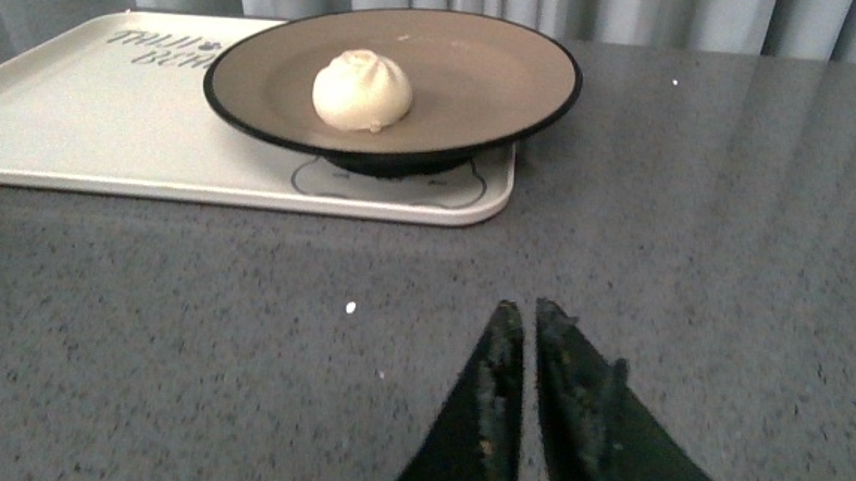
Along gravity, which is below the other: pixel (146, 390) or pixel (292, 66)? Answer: Pixel (146, 390) is lower.
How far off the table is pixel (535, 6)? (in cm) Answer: It's 3.5 cm up.
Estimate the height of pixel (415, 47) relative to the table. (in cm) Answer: It's 3.4 cm up.
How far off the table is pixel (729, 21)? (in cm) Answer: Its height is 3.0 cm.
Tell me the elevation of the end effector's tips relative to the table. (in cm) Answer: I'd estimate 11.6 cm.
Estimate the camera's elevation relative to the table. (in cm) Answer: It's 18.7 cm up.
